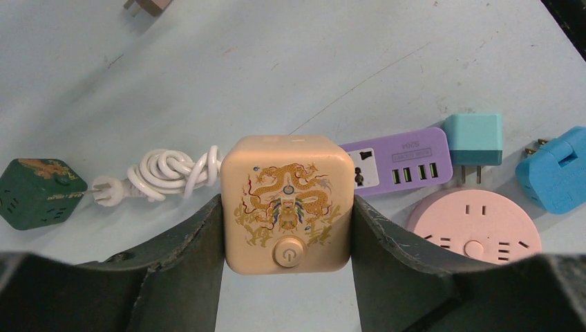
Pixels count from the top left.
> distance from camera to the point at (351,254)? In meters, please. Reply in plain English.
The camera is 0.129 m from the point at (351,254).
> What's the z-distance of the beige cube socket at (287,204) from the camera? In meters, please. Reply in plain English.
Depth: 0.123 m.
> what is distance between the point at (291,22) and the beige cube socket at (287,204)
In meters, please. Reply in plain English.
I'd say 0.245 m.
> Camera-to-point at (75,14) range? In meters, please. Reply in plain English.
Looks like 0.356 m.
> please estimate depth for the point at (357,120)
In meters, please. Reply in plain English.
Maybe 0.293 m.
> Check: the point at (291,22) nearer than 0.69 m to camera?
yes
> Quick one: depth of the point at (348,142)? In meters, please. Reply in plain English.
0.295 m.
